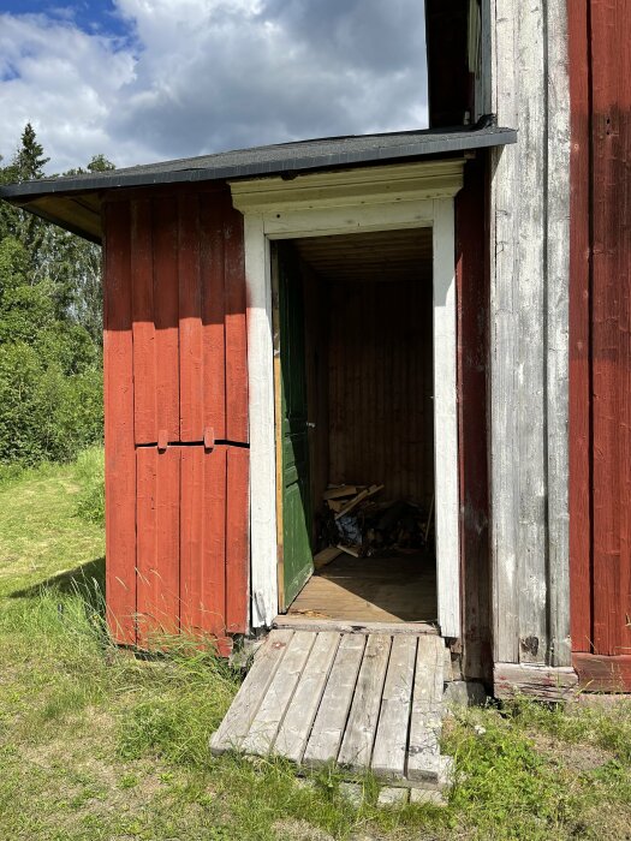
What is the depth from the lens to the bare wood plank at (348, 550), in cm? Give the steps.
Opposite edges: (336, 546), (360, 556)
True size across the line of sight ≈ 25.3 cm
Size in pixels = √((360 − 336)² + (556 − 546)²) = 26 px
Focal length ≈ 640 px
Distance from the camera = focal length × true size ÷ size in pixels = 640 × 25.3 ÷ 26 = 622.8 cm
